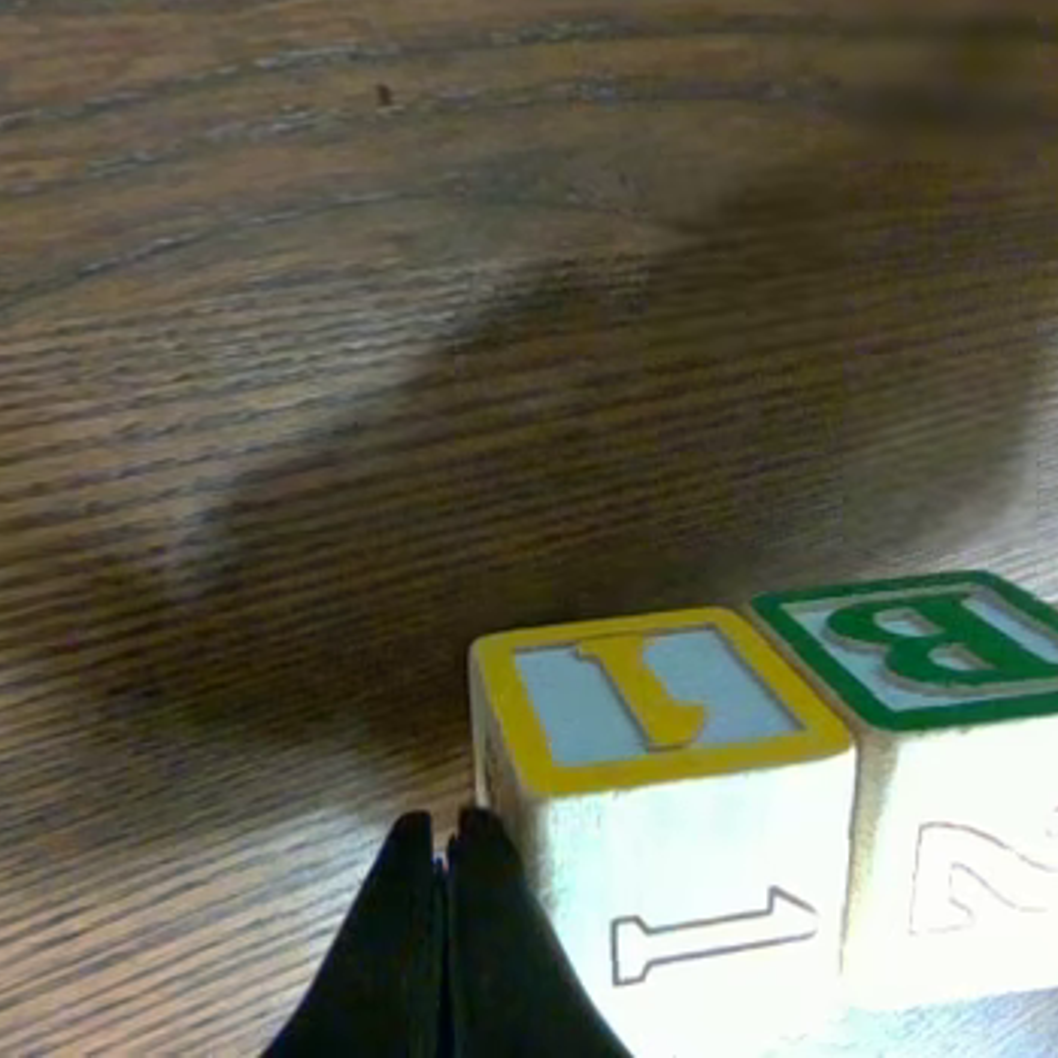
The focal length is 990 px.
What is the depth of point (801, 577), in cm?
13.0
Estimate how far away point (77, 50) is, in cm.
7.5
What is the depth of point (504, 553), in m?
0.106
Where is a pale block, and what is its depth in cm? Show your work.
Position in the image: (659, 741)
Edges: (522, 852), (851, 816)
Size in pixels = sqrt((851 - 522)**2 + (852 - 816)**2) = 331 px
True size ~ 2.9 cm
Depth = focal length * true size / size in pixels = 990 * 2.9 / 331 = 8.7 cm
